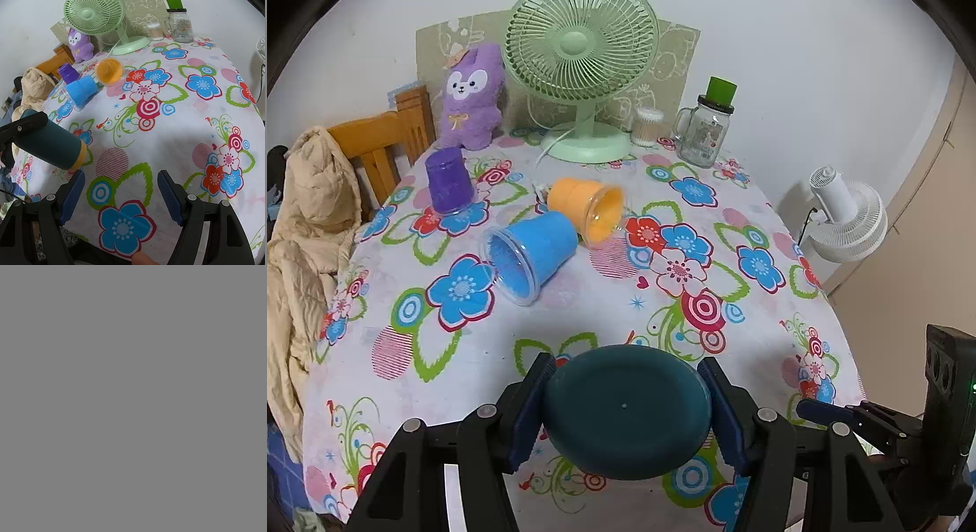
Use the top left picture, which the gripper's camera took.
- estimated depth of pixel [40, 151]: 0.12 metres.
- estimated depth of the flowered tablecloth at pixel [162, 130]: 0.20 metres.
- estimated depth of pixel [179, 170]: 0.16 metres.
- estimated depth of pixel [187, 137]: 0.18 metres.
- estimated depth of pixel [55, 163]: 0.13 metres.
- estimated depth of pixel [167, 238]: 0.11 metres.
